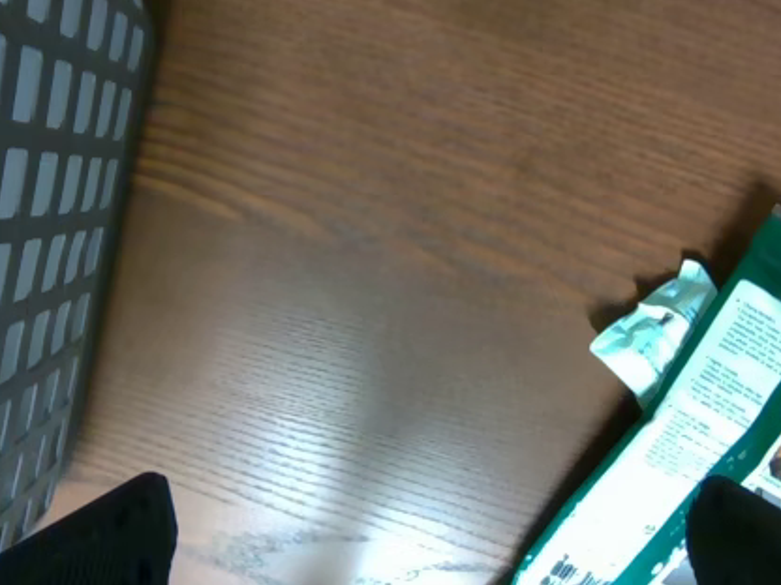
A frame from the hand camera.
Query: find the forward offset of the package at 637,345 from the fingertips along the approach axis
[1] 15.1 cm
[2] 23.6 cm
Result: [2] 23.6 cm
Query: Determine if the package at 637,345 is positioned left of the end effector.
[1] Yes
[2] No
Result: [2] No
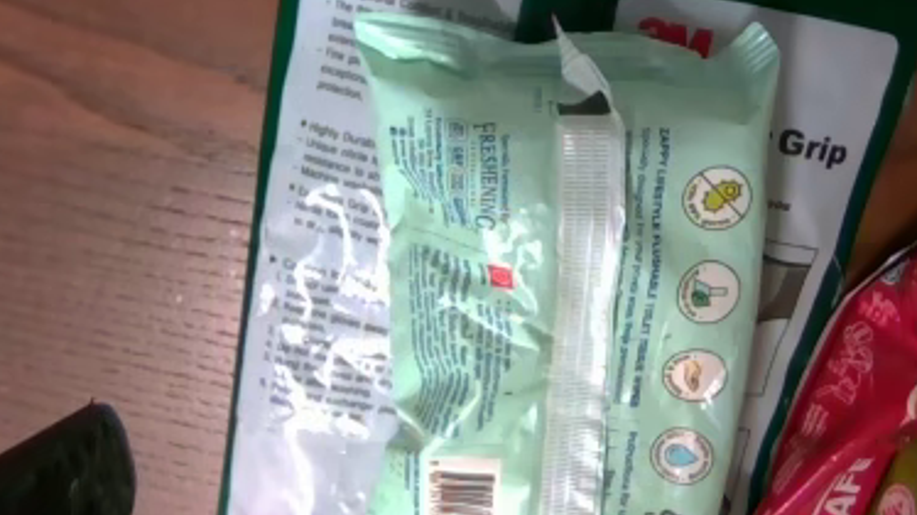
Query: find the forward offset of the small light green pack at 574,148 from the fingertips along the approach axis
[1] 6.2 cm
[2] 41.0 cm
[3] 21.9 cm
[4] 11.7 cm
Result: [1] 6.2 cm
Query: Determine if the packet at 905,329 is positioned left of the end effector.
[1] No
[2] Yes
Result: [1] No
